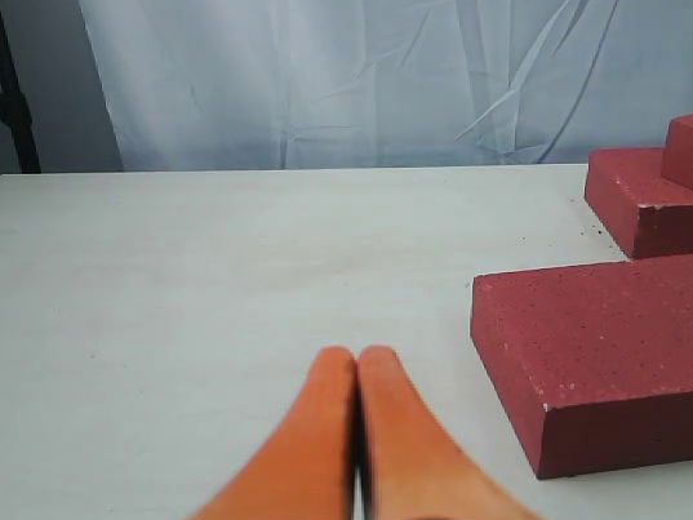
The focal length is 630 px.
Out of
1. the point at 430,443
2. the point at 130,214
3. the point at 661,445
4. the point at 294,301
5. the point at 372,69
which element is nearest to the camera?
the point at 430,443

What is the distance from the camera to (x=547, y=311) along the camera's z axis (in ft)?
1.224

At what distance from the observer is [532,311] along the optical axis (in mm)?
374

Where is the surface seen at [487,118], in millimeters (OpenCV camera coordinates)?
(155, -157, 695)

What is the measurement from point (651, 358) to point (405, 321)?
16.5 centimetres

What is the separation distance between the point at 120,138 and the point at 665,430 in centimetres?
63.3

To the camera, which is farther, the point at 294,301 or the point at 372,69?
the point at 372,69

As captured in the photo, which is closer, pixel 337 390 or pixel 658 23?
pixel 337 390

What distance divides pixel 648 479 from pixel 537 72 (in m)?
0.458

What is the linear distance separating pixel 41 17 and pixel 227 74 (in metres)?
0.209

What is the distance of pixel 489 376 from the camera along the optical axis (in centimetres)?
39.8

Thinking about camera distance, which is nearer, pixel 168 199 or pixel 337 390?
pixel 337 390

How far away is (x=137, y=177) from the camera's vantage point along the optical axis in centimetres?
69.3

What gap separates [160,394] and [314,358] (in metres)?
0.098

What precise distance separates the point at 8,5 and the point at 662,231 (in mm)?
684

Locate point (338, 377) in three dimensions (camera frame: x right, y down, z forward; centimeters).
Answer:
(-0.1, 1.9, 10.2)

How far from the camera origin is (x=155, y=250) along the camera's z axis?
552 millimetres

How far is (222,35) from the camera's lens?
2.187 feet

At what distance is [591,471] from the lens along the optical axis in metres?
0.335

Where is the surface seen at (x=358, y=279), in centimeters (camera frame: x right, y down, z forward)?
(0.9, 1.5, 50.1)

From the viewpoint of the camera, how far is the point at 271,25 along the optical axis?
657 millimetres

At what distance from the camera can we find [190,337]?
0.446m

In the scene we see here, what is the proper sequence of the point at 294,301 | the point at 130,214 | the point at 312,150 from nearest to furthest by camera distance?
the point at 294,301 < the point at 130,214 < the point at 312,150
